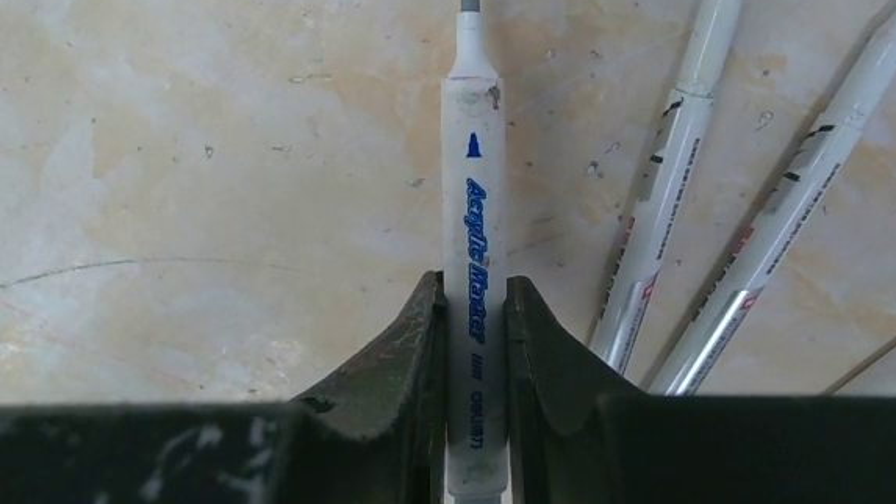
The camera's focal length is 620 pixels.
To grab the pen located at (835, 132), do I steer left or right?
The side of the gripper that the pen located at (835, 132) is on is the right.
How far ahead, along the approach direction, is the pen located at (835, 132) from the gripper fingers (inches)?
In the pointing direction, the distance still to close between the jaws and the pen located at (835, 132) is 0.7 in.
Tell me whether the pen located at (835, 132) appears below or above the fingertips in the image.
In the image, the pen located at (835, 132) is above the fingertips.
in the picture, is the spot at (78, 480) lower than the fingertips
Yes.
